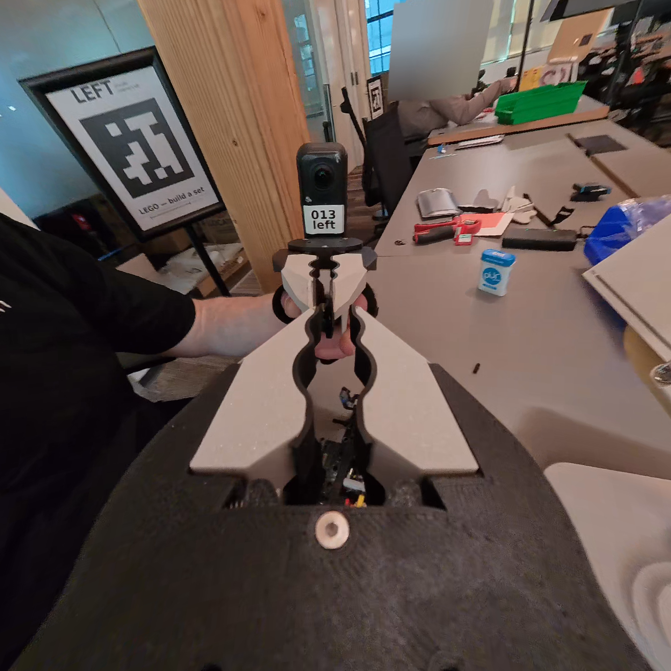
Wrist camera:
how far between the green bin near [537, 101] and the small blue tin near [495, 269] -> ~1379mm
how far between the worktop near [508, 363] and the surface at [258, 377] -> ~412mm
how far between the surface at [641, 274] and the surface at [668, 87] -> ~4725mm
